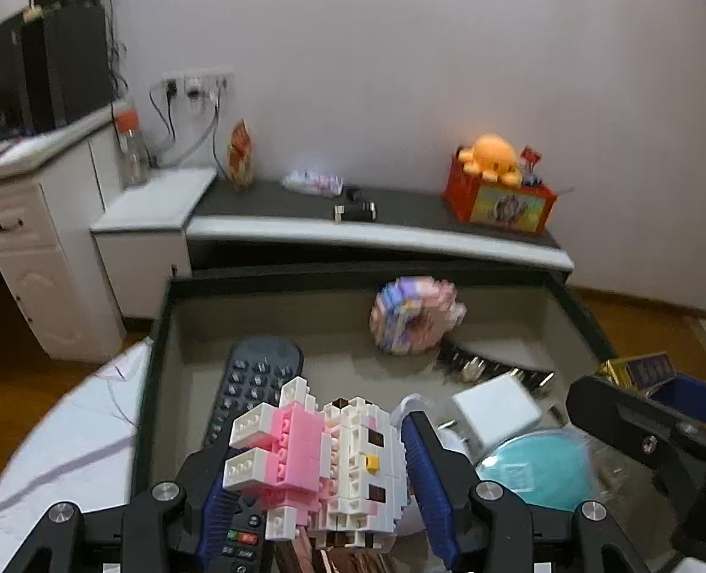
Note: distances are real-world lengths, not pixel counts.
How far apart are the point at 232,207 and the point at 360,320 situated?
90.1cm

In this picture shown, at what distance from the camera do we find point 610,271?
1550 mm

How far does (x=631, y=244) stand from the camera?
144.5 centimetres

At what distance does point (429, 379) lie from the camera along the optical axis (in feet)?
0.776

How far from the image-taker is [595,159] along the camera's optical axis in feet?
3.939

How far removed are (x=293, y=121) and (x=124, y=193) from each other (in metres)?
0.595

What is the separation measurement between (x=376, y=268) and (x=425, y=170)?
3.648 ft

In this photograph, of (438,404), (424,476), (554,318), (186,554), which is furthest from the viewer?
(554,318)

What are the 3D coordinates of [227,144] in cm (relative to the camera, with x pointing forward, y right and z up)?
(113.3, -41.2, 48.8)

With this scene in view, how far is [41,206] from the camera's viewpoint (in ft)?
2.098

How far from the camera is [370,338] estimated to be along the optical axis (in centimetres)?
25.2

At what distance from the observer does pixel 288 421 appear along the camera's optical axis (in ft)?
0.272

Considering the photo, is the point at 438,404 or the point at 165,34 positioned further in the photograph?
the point at 165,34

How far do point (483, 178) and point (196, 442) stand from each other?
1.061m

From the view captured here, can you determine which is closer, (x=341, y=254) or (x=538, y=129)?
(x=341, y=254)

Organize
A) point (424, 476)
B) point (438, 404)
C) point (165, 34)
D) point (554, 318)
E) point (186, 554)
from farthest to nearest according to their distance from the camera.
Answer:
1. point (165, 34)
2. point (554, 318)
3. point (438, 404)
4. point (424, 476)
5. point (186, 554)

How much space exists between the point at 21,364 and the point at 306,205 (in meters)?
1.173

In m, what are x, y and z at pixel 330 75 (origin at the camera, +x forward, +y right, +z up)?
(1.026, -0.058, 0.665)

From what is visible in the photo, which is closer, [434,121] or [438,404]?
[438,404]

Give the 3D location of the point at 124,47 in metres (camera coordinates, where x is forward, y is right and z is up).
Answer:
(0.854, -0.717, 0.821)

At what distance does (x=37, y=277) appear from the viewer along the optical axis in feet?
2.480

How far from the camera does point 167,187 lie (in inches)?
41.38

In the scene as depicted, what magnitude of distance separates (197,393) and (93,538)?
0.159 metres
